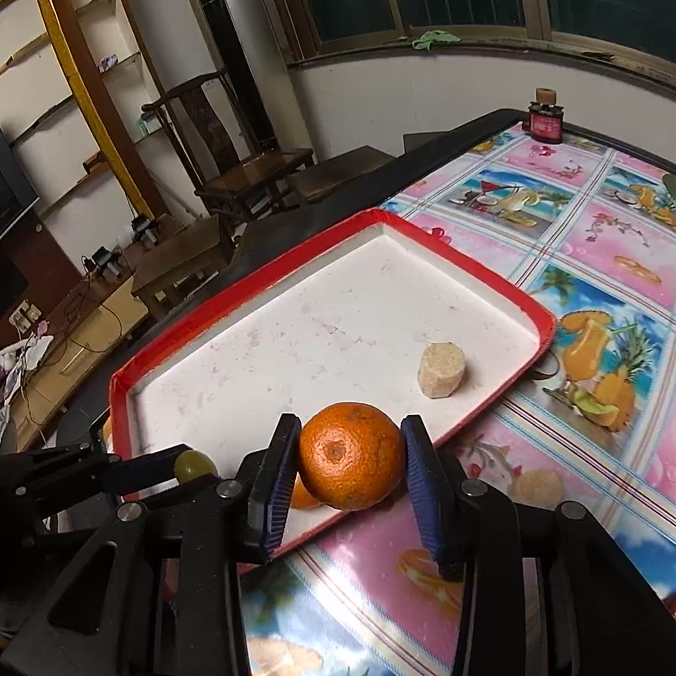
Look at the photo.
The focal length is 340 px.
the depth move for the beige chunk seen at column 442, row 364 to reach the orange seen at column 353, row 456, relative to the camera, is closer
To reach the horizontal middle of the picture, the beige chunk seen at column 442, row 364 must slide left.
